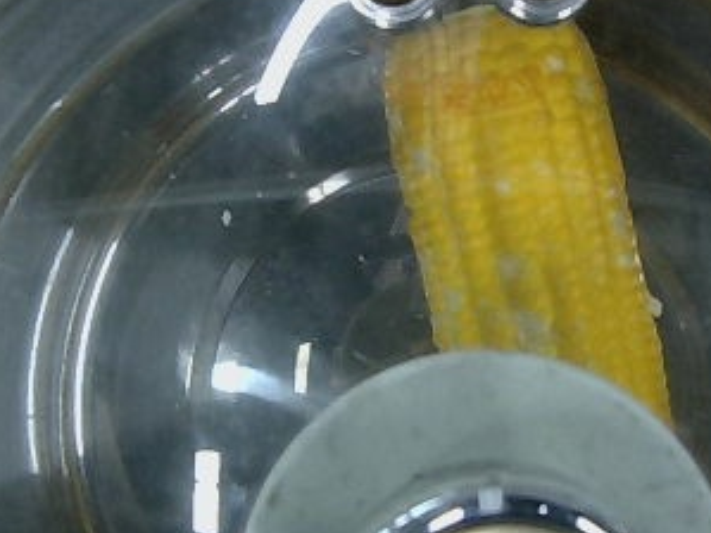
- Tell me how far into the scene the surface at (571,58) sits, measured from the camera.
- about 22.7 cm
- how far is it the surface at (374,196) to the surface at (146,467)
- about 9.2 cm
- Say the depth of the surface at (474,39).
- about 22.4 cm
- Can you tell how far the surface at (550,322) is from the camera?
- about 22.7 cm
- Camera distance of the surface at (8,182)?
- about 21.5 cm
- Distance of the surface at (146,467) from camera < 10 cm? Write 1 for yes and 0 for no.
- 0
